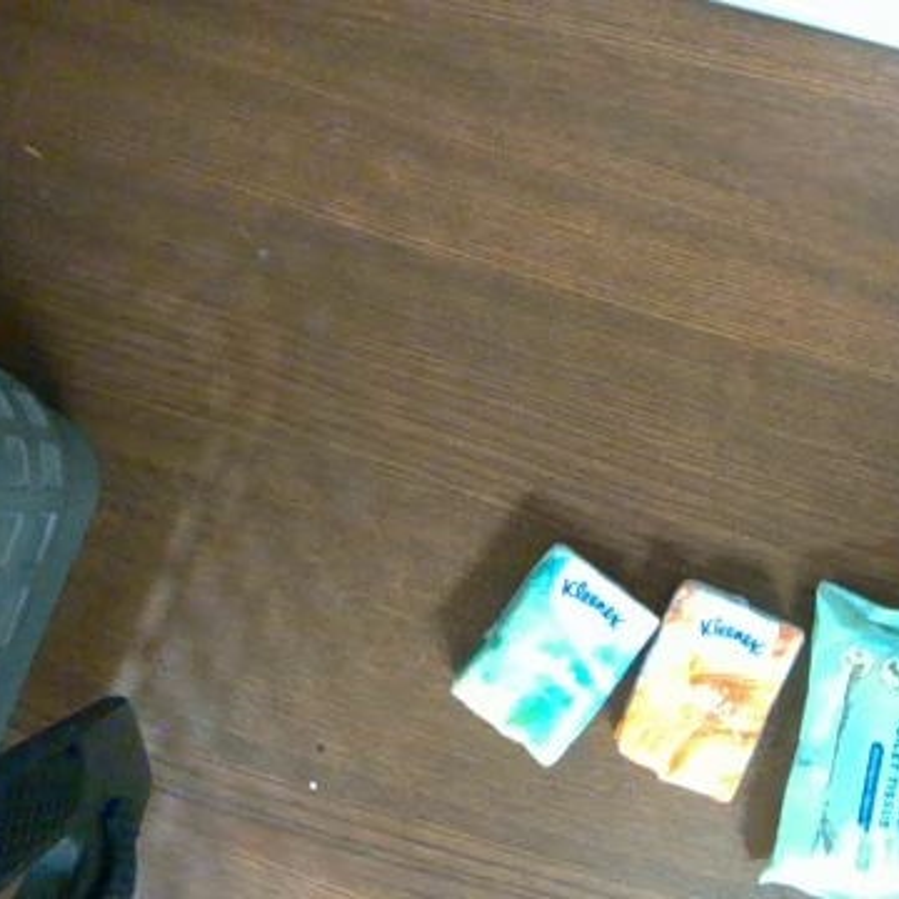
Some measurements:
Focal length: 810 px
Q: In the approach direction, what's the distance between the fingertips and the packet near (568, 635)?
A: 19.1 centimetres
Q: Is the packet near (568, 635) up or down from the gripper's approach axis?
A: down
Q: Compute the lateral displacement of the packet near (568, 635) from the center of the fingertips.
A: 0.6 centimetres to the right
